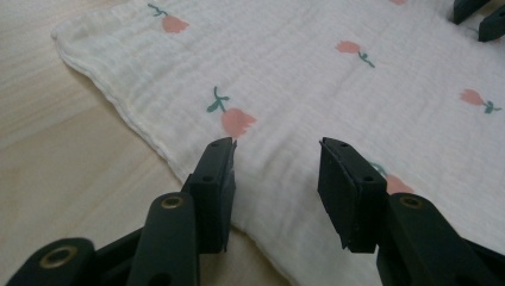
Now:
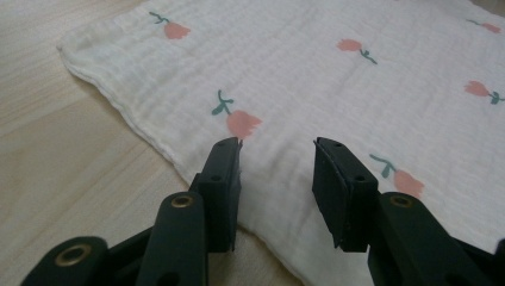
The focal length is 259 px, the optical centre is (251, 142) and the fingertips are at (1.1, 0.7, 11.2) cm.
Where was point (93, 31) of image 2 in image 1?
[89, 21]
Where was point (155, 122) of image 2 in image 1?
[150, 117]
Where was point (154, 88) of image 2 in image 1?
[150, 83]
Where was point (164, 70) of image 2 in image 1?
[161, 65]
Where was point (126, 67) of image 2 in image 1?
[122, 60]
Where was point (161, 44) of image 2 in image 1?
[158, 38]
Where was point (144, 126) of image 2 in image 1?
[139, 121]
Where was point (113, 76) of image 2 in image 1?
[109, 69]
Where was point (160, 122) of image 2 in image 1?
[155, 117]
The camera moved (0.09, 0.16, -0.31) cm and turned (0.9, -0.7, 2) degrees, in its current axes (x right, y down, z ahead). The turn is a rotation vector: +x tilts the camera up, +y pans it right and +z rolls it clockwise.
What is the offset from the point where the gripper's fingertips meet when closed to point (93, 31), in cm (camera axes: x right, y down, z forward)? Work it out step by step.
In image 1: (89, 21)
Lens distortion: small
Corrected for the turn = (89, 21) rotated by (-0.9, 0.7, -2) degrees = (90, 32)
Shift in x = 90 − 93 = -3 px, too small to triangulate
Depth ≈ 13.9 cm
Right of the camera = (x − centre x) × depth ÷ focal length = (93 − 251) × 13.9 ÷ 259 = -8.5 cm
Down from the camera = (y − centre y) × depth ÷ focal length = (31 − 142) × 13.9 ÷ 259 = -6.0 cm
Offset = (right, down, depth) − fingertips = (-8.5, -6.0, 13.9) − (1.1, 0.7, 11.2) = (-9.6, -6.7, 2.7) cm
Between the fingers? no
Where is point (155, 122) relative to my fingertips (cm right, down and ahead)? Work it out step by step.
In image 1: (150, 117)
Lens distortion: small
Corrected for the turn = (150, 117) rotated by (-0.9, 0.7, -2) degrees = (153, 125)
Shift in y = 125 − 122 = 3 px, too small to triangulate
Depth ≈ 10.5 cm
Right of the camera = (x − centre x) × depth ÷ focal length = (155 − 251) × 10.5 ÷ 259 = -3.9 cm
Down from the camera = (y − centre y) × depth ÷ focal length = (122 − 142) × 10.5 ÷ 259 = -0.8 cm
Offset = (right, down, depth) − fingertips = (-3.9, -0.8, 10.5) − (1.1, 0.7, 11.2) = (-5.0, -1.5, -0.7) cm
Between the fingers? maybe
